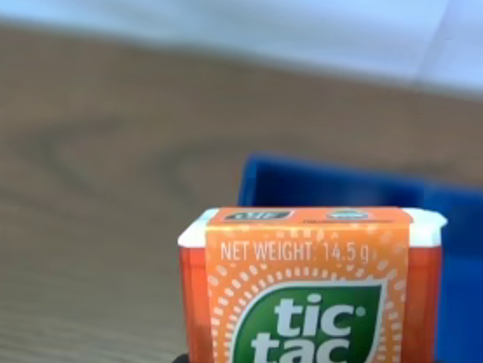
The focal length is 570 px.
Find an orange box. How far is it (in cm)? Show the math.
Position in the image: (309, 280)
Edge pixels: (190, 353), (433, 353)
Size in the image = 433 - 190 = 243 px
Actual size ≈ 3.4 cm
Distance from the camera = focal length × actual size / size in the image = 570 × 3.4 / 243 = 8.0 cm
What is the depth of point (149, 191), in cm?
37.0
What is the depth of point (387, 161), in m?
0.396
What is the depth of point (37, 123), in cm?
38.5
